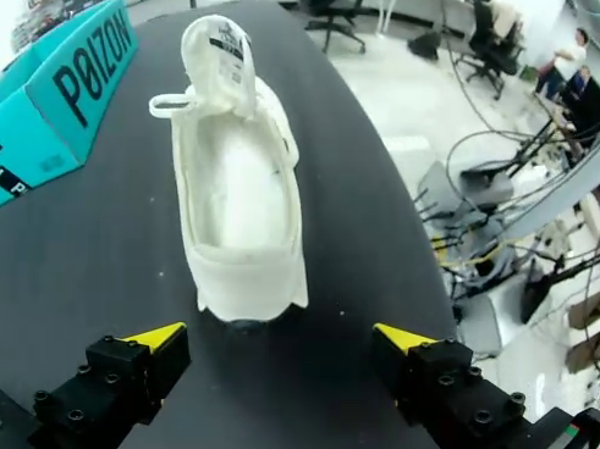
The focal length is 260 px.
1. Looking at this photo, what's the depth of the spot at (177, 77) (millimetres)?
346 mm
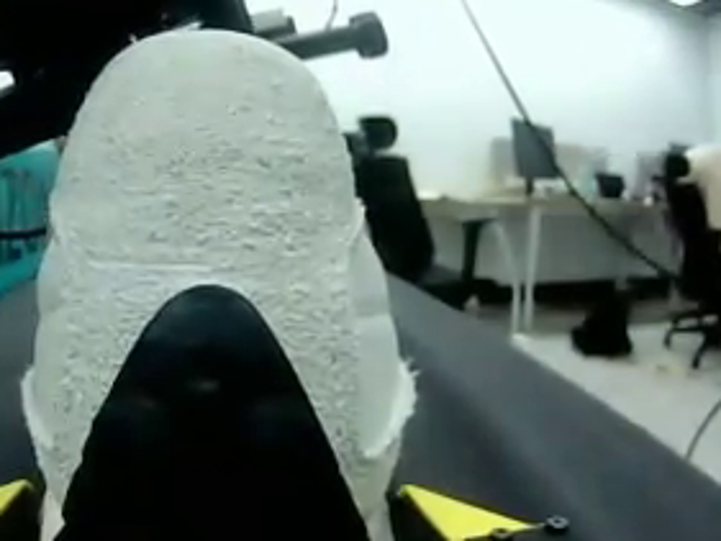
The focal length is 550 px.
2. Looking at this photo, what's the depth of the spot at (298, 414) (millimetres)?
74 mm
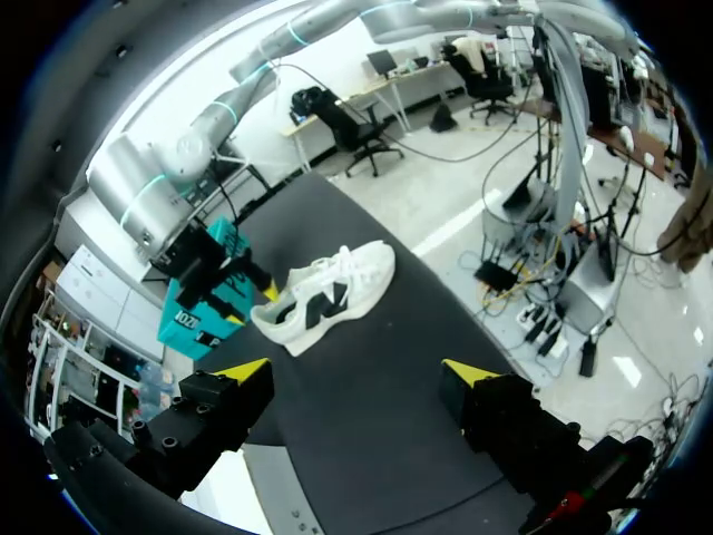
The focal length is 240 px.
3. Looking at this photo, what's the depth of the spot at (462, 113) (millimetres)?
2467 mm
